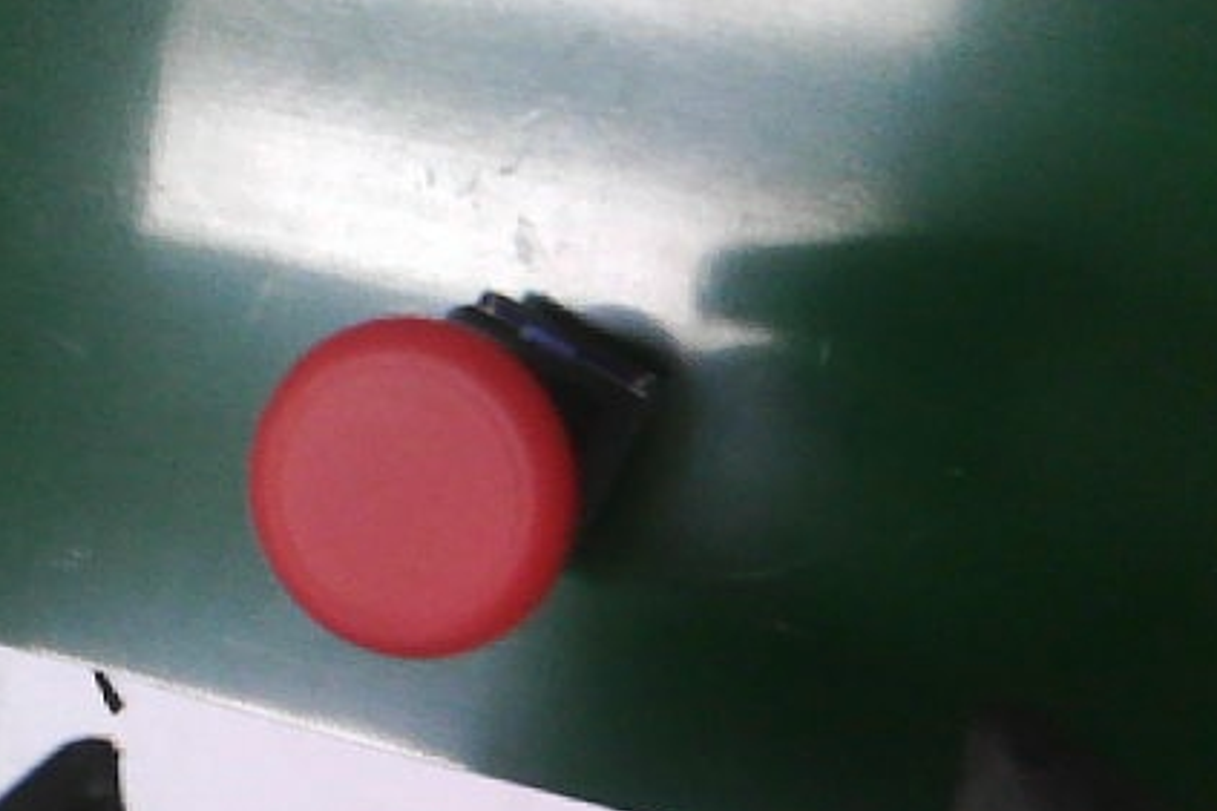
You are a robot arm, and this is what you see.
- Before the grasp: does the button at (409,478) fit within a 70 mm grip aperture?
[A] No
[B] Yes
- [B]
